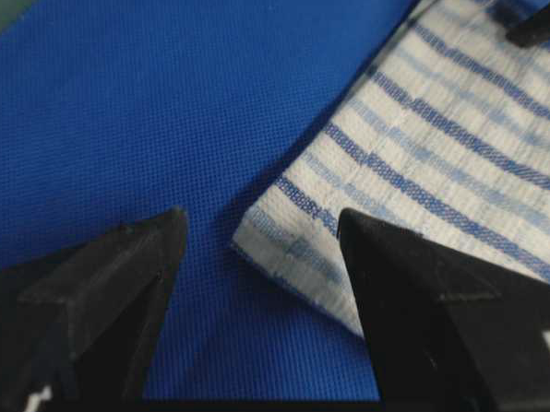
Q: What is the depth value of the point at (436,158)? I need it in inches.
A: 7.7
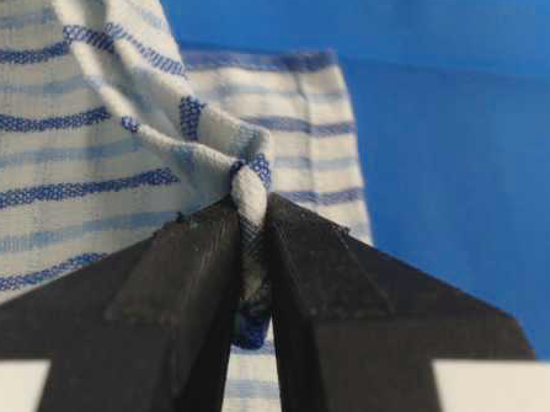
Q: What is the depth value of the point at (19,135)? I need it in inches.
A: 9.6
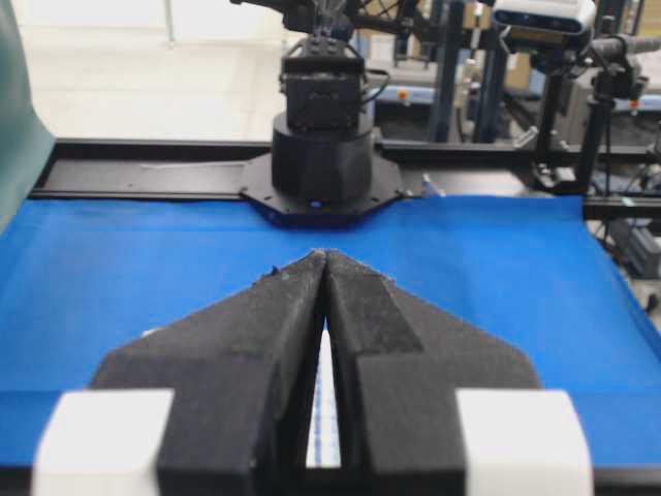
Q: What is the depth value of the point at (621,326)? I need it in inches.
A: 24.5
